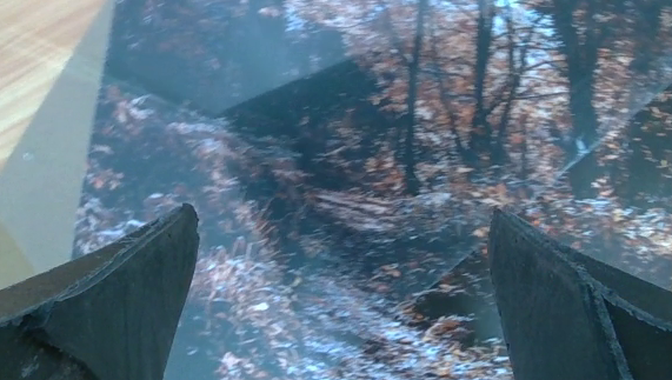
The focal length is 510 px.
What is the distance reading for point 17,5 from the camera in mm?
284

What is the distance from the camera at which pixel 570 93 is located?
0.24 meters

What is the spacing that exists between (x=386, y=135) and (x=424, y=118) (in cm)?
2.1

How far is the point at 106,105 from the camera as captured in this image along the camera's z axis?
0.905ft

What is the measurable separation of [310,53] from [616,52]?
0.15 metres

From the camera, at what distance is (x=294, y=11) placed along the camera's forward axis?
0.26 metres

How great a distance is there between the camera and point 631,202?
0.23 meters

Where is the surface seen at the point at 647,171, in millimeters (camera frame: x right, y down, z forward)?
(146, -9, 234)

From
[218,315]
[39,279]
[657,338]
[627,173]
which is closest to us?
[657,338]

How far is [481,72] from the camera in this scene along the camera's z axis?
0.817 ft

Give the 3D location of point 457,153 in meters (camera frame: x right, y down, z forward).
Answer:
(0.060, -0.018, 0.249)

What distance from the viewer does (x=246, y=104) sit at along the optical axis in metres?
0.27

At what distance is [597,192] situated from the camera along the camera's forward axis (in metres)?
0.24

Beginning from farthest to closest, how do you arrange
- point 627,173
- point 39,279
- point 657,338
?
point 627,173
point 39,279
point 657,338

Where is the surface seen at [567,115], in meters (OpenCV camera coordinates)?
(0.112, -0.036, 0.241)

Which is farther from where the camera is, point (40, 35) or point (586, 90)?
point (40, 35)

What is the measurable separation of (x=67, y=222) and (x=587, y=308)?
26.7 cm

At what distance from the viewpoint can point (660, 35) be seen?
0.24 m

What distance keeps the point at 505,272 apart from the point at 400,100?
0.455 feet

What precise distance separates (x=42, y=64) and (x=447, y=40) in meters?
0.22

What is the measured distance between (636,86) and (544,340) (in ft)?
0.59

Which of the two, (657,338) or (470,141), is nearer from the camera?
(657,338)
